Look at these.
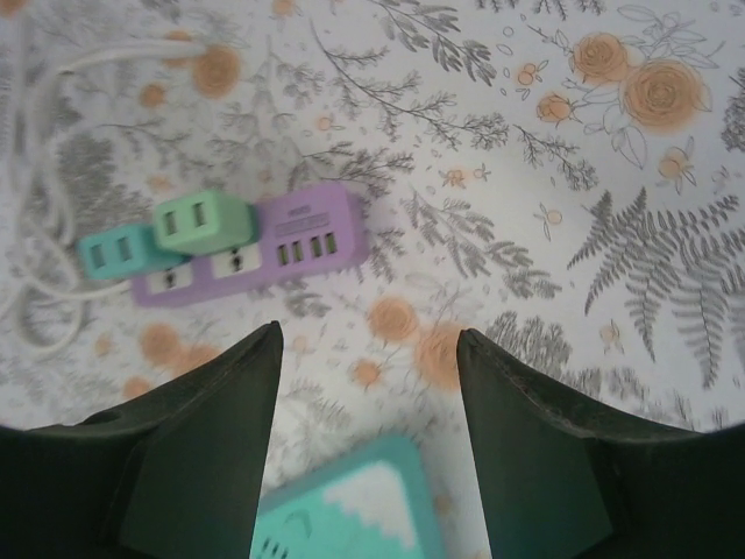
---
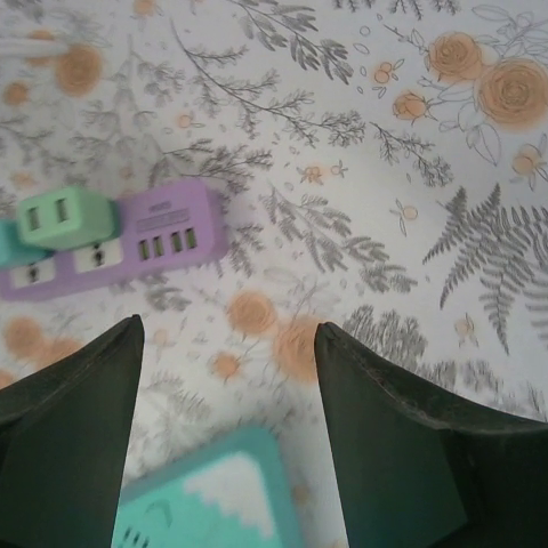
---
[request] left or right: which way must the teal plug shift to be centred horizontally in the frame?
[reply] right
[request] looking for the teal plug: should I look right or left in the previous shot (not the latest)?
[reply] left
